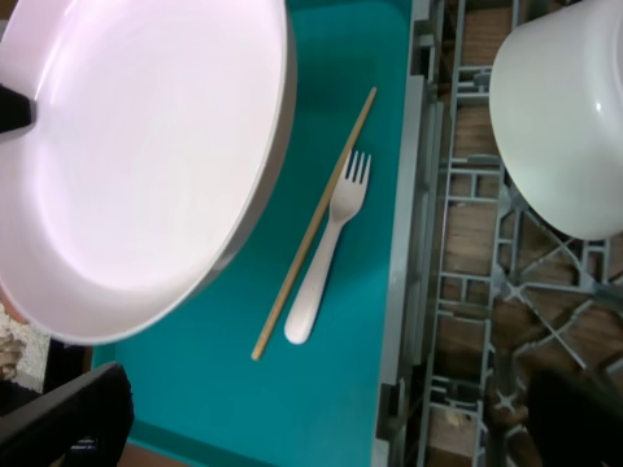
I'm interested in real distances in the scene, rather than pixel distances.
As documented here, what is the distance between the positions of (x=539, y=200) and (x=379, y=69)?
0.611ft

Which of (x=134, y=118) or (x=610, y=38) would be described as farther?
(x=134, y=118)

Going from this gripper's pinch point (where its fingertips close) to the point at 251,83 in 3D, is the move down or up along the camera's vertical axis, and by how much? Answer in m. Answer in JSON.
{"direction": "up", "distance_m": 0.091}

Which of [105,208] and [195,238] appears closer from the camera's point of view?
[195,238]

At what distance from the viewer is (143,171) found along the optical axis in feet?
0.626

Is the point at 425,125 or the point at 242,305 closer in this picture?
the point at 425,125

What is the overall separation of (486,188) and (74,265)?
25.3cm

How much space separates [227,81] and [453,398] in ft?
0.803

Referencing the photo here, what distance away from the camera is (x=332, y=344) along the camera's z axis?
13.08 inches

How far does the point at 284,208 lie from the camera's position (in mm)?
356

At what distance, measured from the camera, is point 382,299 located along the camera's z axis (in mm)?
317

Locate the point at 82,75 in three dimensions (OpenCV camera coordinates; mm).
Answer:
(-120, -83, 225)

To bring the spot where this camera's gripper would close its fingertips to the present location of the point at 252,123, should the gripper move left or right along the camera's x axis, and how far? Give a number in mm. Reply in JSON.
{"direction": "left", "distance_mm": 26}

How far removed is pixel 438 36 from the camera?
231mm

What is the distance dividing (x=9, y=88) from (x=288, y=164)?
19.3cm

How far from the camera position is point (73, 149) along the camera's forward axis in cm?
22.3

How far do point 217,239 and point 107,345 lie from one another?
34.2 centimetres

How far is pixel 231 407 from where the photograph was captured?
37.1 cm

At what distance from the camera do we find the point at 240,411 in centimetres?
36.7

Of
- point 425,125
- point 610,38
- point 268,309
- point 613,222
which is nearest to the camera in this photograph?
point 610,38

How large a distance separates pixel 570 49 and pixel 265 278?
267mm

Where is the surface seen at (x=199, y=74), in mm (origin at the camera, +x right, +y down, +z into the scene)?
(-47, -66, 177)

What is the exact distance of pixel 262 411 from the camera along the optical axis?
1.172 feet

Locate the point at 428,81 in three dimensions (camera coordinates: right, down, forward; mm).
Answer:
(64, -82, 224)

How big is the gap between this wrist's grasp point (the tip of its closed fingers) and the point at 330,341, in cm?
24.4

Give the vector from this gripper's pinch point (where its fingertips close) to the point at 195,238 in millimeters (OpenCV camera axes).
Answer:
(-50, -33, 74)

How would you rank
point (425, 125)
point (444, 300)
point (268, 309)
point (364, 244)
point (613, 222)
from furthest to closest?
point (268, 309) > point (364, 244) > point (444, 300) > point (425, 125) > point (613, 222)
